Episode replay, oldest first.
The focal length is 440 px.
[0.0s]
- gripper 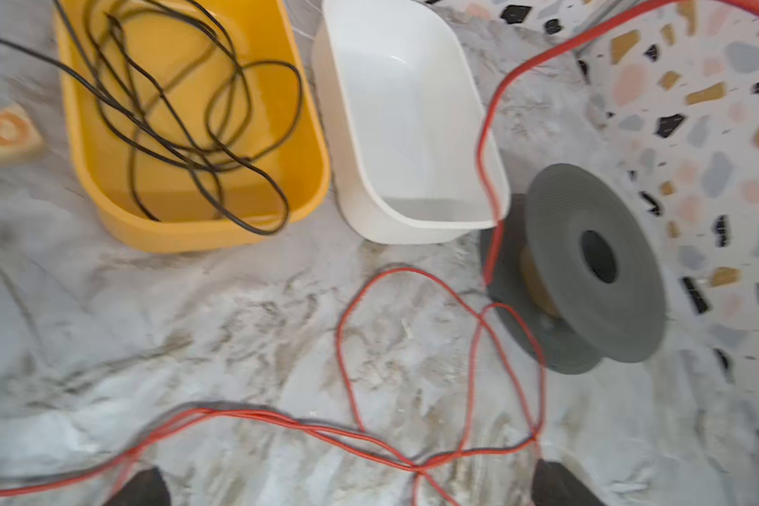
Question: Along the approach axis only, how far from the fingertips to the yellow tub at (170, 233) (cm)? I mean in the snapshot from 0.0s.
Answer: 17.3 cm.

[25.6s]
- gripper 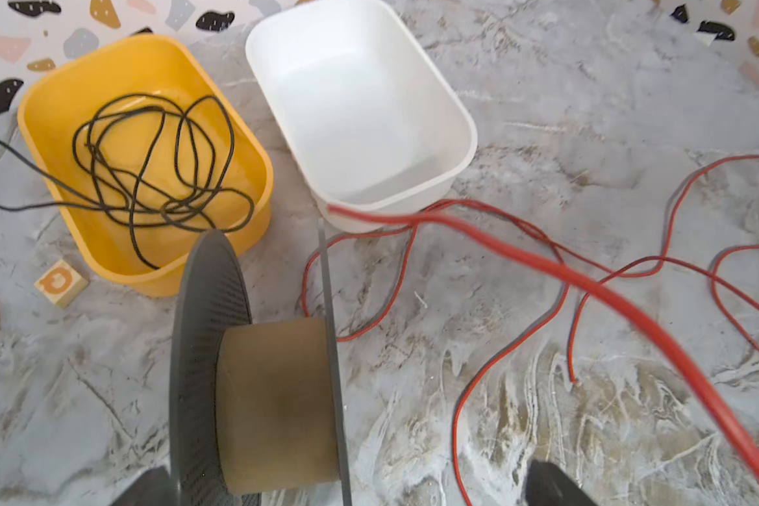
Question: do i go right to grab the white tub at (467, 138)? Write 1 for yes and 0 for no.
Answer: 1

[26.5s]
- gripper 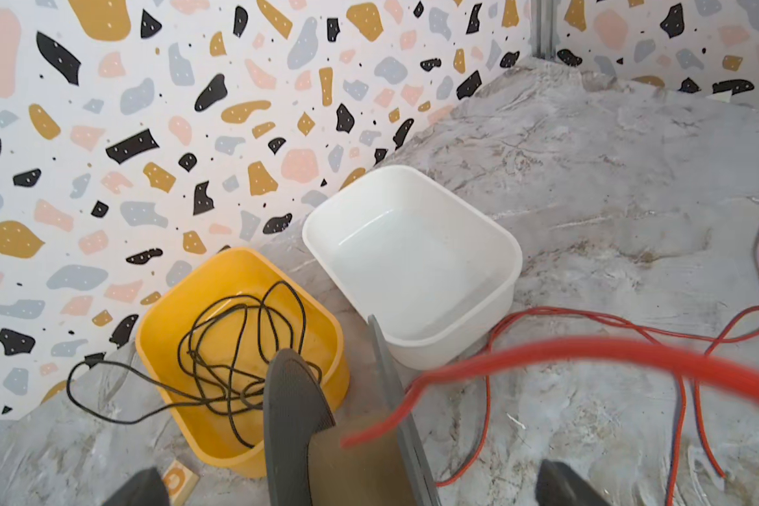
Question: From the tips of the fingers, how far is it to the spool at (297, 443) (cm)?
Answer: 16.8 cm.

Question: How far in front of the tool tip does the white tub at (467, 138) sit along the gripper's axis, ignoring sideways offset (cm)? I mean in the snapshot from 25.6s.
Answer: 33.4 cm.

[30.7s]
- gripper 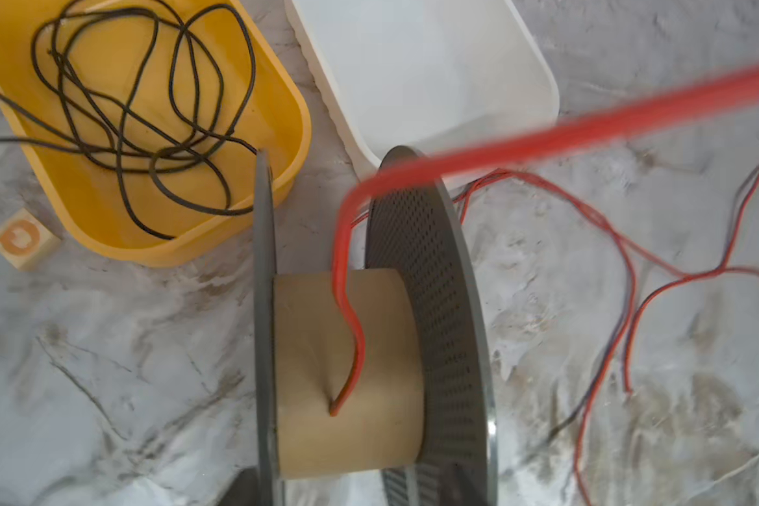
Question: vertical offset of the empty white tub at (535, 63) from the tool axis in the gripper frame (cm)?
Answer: 5.4 cm up.

